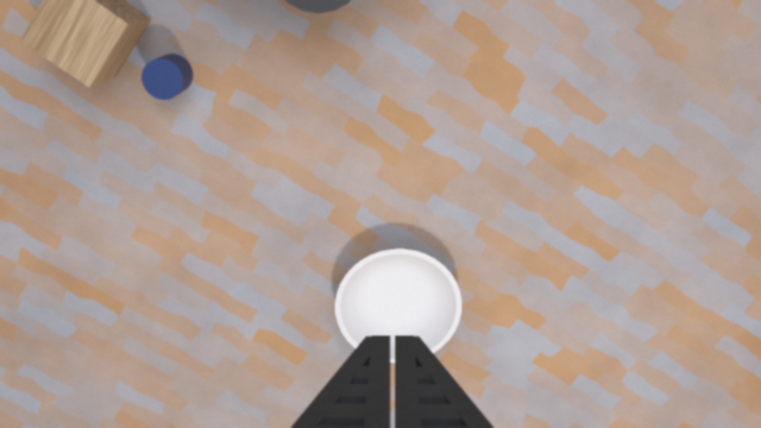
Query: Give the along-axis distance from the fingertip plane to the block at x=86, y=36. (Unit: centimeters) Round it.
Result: 26 cm
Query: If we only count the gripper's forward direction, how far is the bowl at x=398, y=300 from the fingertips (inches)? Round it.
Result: 12 in
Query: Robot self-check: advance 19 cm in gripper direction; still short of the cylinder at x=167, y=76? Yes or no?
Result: Yes
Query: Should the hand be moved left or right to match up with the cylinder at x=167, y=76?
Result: Left
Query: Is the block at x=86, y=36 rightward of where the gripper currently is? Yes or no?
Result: No
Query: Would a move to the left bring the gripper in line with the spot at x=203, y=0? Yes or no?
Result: Yes
